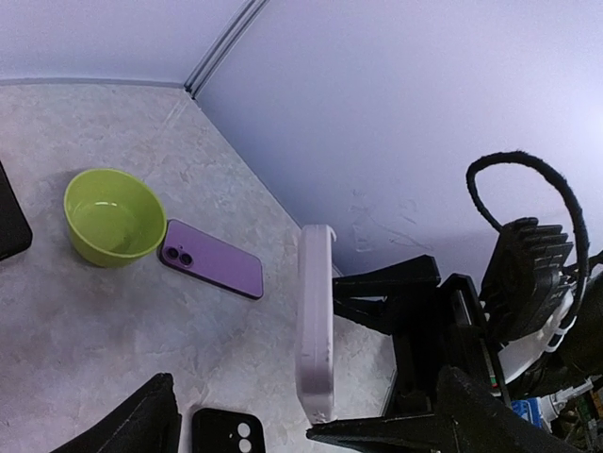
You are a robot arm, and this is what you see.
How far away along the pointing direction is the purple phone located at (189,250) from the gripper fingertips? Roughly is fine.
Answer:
Approximately 28 centimetres.
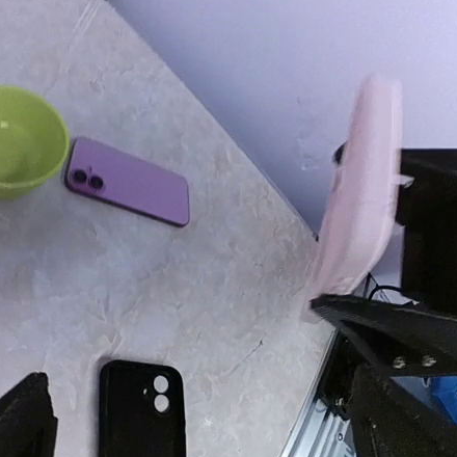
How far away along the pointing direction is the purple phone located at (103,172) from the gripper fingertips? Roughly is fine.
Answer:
Approximately 29 centimetres.
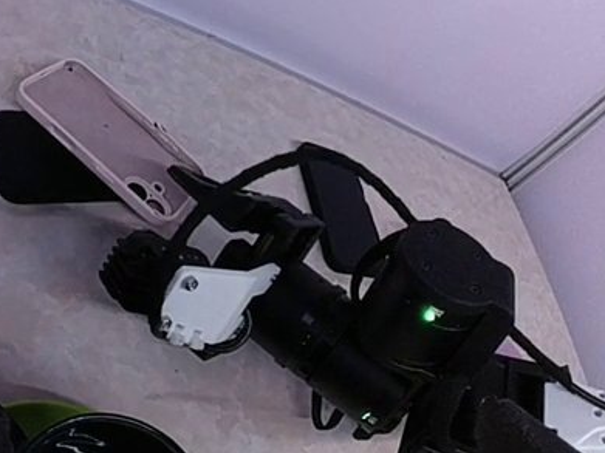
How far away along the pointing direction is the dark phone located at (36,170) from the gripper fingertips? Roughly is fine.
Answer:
Approximately 26 centimetres.
